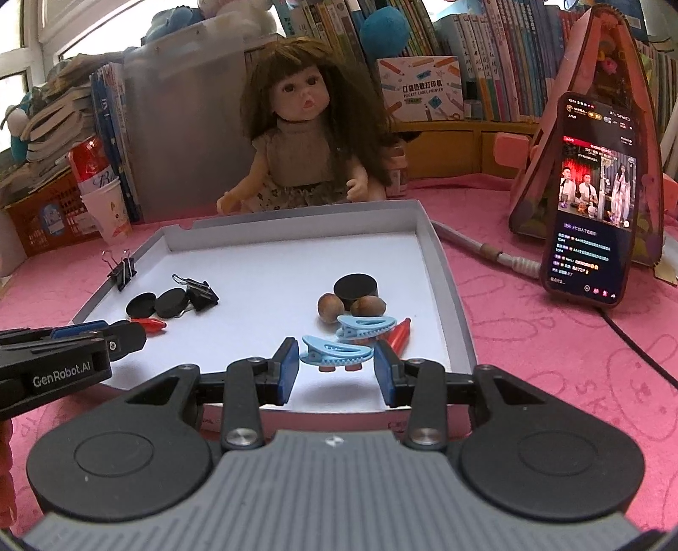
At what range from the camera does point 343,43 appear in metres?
0.39

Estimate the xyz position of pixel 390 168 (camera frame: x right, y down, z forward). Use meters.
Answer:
(0.066, -0.126, 0.372)

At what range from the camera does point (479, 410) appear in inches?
2.81

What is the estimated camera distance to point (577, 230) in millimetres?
189

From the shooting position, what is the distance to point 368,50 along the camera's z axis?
36.6cm

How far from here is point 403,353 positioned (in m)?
0.19

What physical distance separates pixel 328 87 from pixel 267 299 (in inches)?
9.84

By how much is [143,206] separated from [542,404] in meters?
0.57

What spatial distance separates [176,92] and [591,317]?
59.0 centimetres

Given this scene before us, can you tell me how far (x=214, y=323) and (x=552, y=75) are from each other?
23.51 inches

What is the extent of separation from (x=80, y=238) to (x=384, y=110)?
61.4 centimetres

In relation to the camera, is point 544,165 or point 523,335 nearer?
point 523,335

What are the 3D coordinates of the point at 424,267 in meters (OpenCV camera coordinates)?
(0.076, -0.002, 0.265)

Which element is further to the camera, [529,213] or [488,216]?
[488,216]

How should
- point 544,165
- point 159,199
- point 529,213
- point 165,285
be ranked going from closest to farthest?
point 544,165 < point 529,213 < point 165,285 < point 159,199

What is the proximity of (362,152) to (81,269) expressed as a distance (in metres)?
0.45

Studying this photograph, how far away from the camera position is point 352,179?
330mm

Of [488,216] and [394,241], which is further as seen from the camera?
[488,216]

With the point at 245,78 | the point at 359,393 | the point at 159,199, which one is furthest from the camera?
the point at 159,199

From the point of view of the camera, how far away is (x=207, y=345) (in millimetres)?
218

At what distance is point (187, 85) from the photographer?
39.1 centimetres

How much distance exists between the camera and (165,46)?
356 mm

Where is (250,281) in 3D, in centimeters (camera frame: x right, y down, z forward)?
(-7.8, 1.0, 28.1)
